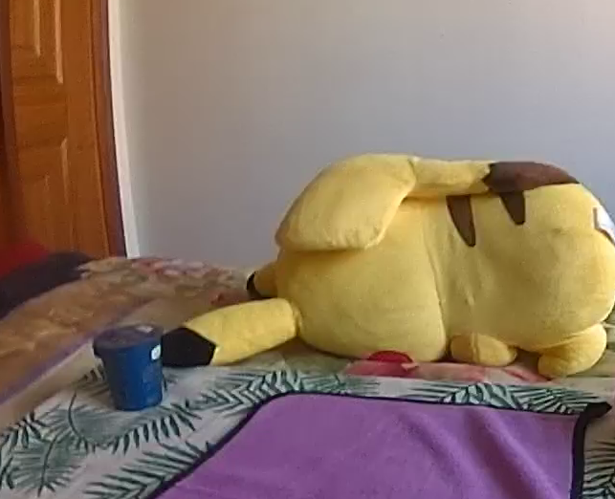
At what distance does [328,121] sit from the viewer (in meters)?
1.867

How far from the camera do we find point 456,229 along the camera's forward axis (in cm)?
74.6

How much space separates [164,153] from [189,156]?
91 millimetres

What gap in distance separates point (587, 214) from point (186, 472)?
1.549ft

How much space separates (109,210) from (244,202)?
426 mm

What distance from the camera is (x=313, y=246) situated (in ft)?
2.453

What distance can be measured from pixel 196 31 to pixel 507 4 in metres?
0.866

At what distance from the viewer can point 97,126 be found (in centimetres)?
202.6

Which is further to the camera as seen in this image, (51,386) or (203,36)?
(203,36)

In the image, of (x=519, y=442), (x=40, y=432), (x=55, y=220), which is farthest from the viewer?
(x=55, y=220)

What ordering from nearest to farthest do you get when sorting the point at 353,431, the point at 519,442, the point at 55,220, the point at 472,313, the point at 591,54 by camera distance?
the point at 519,442, the point at 353,431, the point at 472,313, the point at 591,54, the point at 55,220

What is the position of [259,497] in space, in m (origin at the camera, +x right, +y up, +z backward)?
(-0.036, -0.166, -0.463)

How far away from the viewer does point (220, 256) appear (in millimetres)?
2099

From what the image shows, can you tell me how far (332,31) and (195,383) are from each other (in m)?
1.339

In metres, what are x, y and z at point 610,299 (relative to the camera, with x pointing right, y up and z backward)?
(0.313, -0.047, -0.688)

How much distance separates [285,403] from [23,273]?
0.602m

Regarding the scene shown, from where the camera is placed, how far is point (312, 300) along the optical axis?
0.762 meters

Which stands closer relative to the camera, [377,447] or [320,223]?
[377,447]

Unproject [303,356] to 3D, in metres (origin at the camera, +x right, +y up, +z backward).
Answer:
(-0.005, -0.115, -0.767)

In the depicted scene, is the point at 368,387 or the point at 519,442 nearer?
the point at 519,442

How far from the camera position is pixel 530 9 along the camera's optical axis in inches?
62.88

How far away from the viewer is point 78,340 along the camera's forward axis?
0.849 meters

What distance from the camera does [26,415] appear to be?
67.5cm
